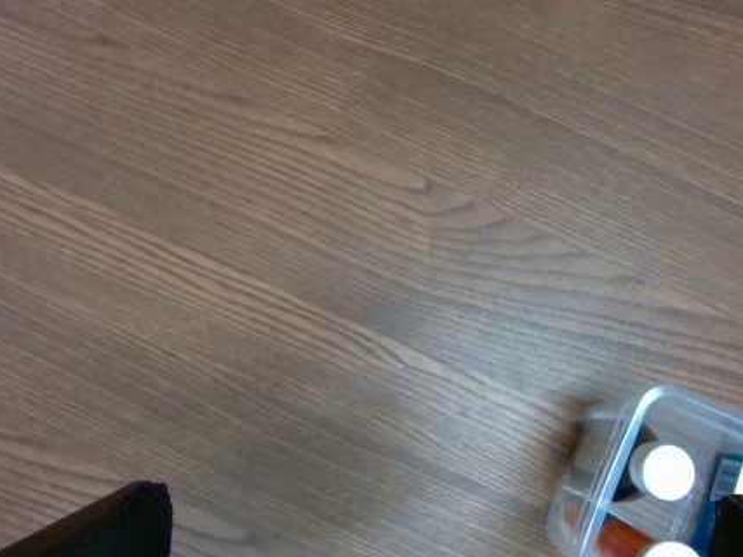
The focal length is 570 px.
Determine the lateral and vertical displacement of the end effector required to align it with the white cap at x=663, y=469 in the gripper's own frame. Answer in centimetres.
12.2 right; 13.8 down
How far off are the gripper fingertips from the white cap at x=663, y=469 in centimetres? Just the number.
24.9
